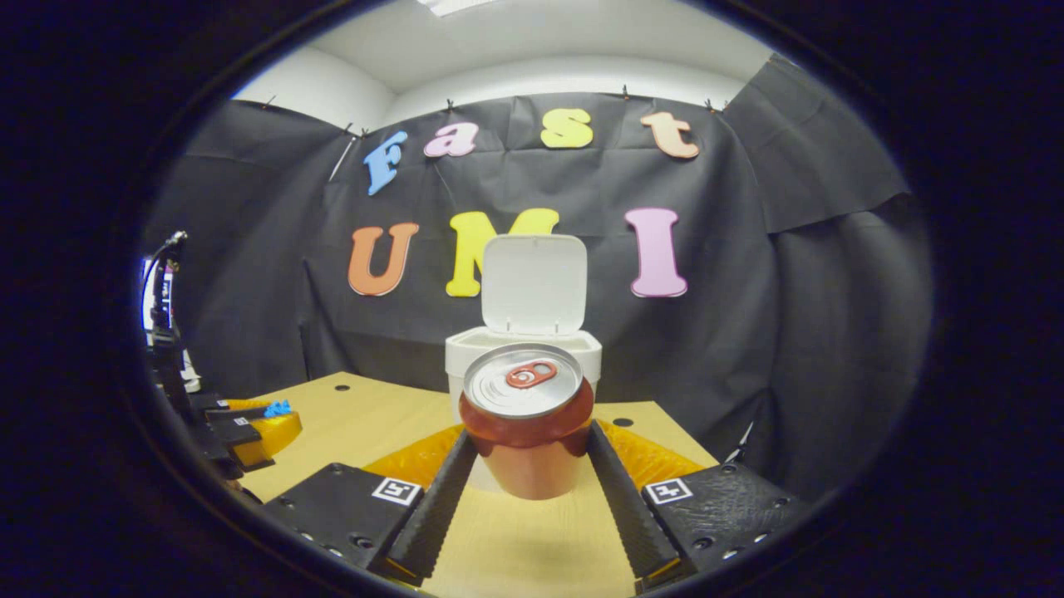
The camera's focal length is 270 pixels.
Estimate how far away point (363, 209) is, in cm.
82.8
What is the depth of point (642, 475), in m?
0.077
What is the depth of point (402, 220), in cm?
81.6
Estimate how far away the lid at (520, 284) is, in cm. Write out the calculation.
Actual span ≈ 18.5 cm
Opposite edges: (481, 284), (586, 284)
Span in pixels = 586 - 481 = 105 px
Distance from the camera = focal length · actual span / span in pixels = 270 · 18.5 / 105 = 47.6 cm
